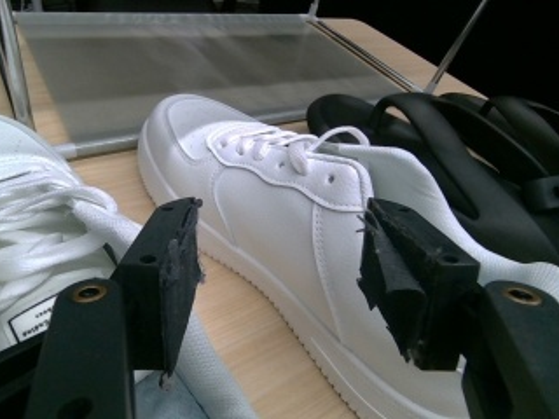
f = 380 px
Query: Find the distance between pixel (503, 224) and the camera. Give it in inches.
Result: 10.5 inches.
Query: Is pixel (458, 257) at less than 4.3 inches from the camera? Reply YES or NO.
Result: YES.
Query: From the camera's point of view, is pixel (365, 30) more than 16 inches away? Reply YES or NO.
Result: YES.
